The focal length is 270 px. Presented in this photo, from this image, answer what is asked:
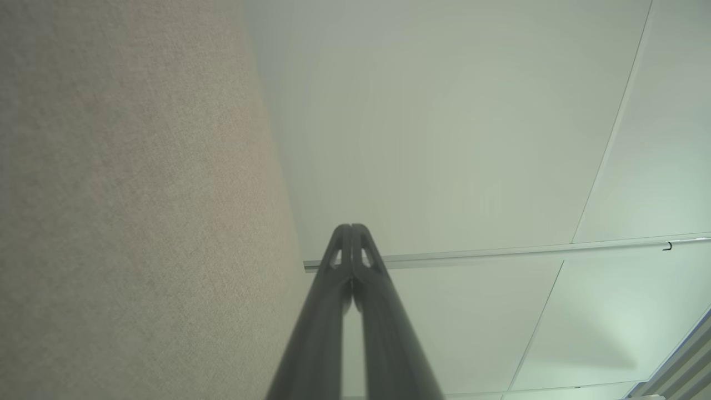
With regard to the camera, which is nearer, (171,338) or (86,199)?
(86,199)

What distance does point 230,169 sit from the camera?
28.1cm

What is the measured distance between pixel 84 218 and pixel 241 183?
0.570ft

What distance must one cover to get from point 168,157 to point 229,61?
6.72 inches

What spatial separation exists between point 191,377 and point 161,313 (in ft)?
0.22

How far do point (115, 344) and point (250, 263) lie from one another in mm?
163

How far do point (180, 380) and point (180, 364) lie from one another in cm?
1.3

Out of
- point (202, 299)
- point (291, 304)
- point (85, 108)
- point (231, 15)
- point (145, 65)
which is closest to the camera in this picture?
point (85, 108)

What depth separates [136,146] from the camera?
167mm

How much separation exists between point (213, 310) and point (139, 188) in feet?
0.41

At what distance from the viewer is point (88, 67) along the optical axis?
0.446 feet

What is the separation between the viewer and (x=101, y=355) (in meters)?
0.14

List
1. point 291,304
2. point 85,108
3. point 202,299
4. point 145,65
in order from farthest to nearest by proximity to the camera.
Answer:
1. point 291,304
2. point 202,299
3. point 145,65
4. point 85,108

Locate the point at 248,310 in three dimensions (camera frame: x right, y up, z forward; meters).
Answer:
(-0.122, -0.110, 0.299)

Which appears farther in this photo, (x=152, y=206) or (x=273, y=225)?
(x=273, y=225)

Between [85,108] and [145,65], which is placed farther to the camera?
[145,65]

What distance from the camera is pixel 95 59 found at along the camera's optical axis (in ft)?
0.46

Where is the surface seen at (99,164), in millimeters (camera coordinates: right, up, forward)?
(-143, 27, 143)

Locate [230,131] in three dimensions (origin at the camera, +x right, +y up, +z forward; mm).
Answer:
(-137, 87, 288)

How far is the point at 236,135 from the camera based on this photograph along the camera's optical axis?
0.987 feet

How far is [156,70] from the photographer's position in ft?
0.61

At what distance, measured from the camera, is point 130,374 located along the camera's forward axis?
15.8cm

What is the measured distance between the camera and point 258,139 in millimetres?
371
